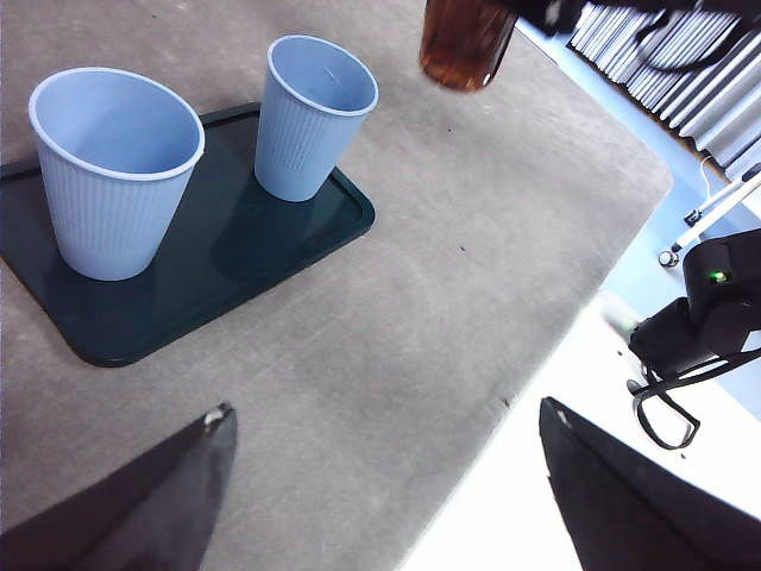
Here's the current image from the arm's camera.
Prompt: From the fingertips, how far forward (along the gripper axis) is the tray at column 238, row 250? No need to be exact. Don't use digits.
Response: twenty-nine centimetres

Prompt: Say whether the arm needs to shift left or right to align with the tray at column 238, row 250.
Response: left

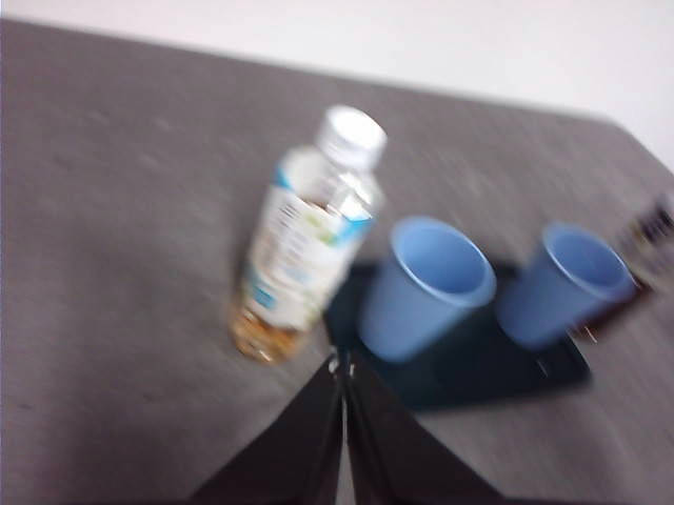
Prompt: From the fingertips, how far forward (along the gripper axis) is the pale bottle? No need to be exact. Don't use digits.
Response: sixteen centimetres

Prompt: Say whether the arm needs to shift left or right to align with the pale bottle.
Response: left

